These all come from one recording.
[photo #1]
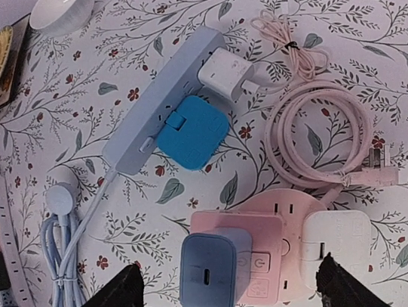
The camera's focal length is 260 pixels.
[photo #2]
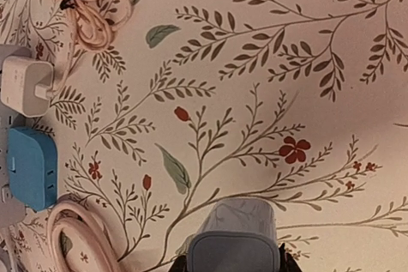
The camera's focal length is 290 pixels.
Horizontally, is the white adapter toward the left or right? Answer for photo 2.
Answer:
left
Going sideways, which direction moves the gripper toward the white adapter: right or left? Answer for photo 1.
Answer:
right
